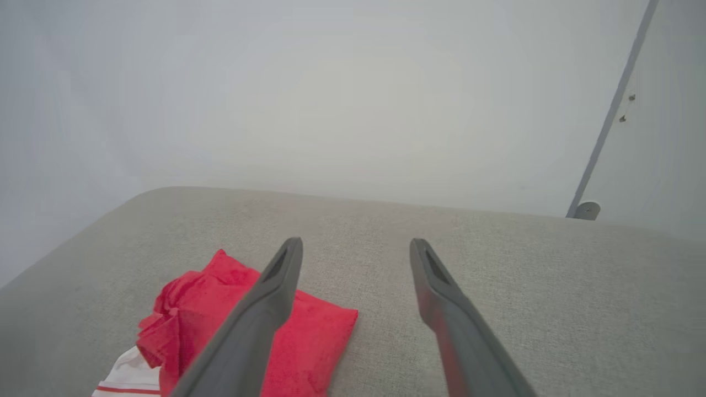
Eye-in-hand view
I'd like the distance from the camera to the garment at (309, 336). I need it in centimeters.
approximately 25.8 centimeters
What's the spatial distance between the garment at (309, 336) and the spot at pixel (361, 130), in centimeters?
approximately 41.8 centimeters
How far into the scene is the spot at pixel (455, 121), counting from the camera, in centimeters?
approximately 50.1 centimeters
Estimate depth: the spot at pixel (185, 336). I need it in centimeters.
approximately 25.0 centimeters
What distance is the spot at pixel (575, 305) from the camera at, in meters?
approximately 0.265 meters
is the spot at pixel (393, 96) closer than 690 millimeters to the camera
yes
